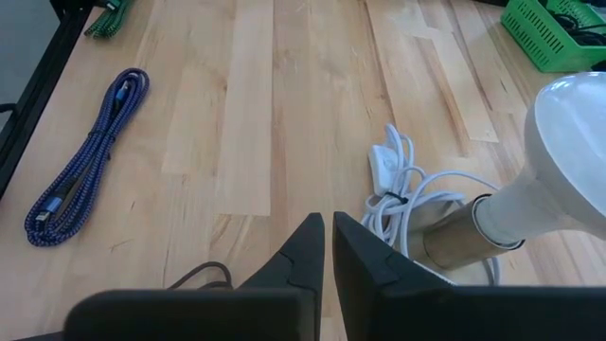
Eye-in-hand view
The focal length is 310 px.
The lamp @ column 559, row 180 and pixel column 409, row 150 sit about 0.155 m from each other.
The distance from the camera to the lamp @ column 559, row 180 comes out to 0.124 m.
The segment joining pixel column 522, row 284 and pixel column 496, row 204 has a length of 0.144 m.
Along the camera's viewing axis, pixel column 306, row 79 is 0.345 m out.
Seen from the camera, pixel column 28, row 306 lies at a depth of 0.193 m.
